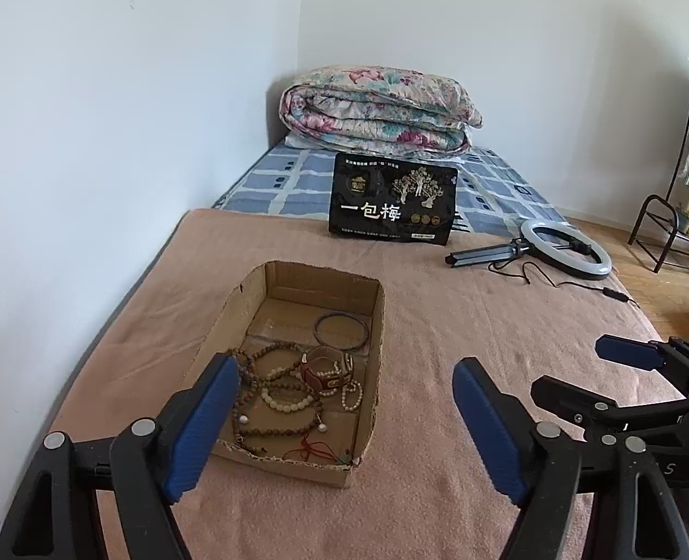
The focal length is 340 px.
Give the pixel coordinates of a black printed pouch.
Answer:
(392, 204)

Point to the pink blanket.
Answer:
[450,555]

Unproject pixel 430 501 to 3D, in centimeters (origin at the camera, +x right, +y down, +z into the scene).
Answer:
(8.1, 20.8, 26.1)

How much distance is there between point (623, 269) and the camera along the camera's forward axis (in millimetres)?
1306

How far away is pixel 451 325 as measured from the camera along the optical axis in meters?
0.462

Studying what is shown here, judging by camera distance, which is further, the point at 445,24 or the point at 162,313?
the point at 445,24

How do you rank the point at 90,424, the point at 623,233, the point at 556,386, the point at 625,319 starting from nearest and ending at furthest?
the point at 556,386, the point at 90,424, the point at 625,319, the point at 623,233

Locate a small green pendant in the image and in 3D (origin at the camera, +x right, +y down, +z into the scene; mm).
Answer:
(319, 451), at (-24, 165, 294)

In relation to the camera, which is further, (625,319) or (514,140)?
(514,140)

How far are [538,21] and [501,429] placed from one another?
76.98 inches

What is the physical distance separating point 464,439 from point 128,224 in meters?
0.549

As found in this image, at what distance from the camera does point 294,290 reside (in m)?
0.462

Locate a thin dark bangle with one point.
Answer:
(340, 330)

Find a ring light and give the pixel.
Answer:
(566, 253)

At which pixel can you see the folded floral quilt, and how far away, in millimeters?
(379, 108), 1091 millimeters

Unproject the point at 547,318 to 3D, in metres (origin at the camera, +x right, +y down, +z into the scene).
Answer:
(0.335, 0.065, 0.484)

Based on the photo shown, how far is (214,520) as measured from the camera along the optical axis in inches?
9.00

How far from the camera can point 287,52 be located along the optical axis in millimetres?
1190

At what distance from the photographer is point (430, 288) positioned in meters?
0.529

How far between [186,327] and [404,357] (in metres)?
0.285

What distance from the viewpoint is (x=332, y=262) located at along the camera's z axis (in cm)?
56.3

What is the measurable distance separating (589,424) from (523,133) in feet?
6.027

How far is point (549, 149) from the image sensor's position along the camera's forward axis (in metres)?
1.532
